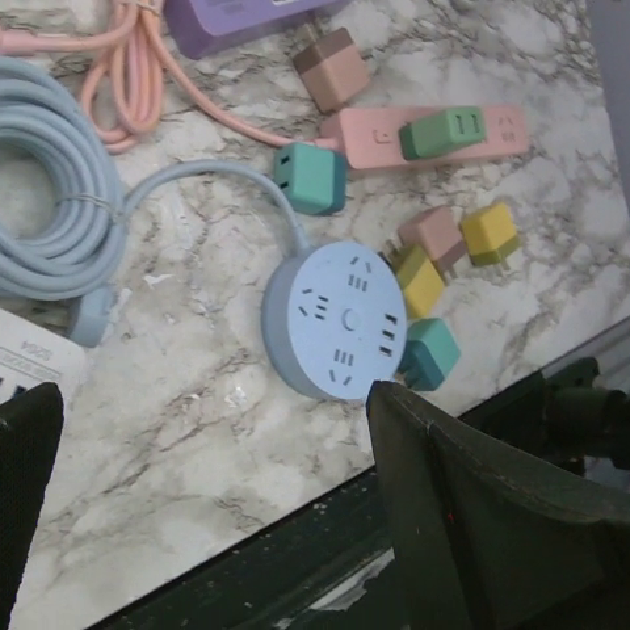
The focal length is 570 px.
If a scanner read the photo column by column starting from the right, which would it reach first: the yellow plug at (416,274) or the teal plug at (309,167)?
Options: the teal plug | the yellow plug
the yellow plug
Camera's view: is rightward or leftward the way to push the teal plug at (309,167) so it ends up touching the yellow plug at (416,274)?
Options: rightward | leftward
rightward
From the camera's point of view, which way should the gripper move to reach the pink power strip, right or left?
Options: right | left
right
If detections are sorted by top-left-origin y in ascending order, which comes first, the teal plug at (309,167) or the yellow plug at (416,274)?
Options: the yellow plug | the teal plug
the teal plug
